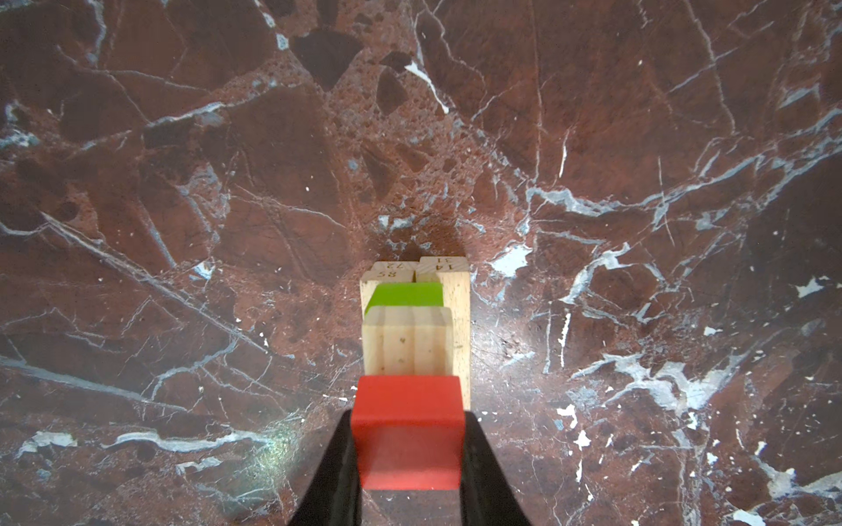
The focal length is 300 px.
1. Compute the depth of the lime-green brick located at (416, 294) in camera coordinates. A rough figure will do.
12 cm
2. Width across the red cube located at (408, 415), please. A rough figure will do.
3 cm
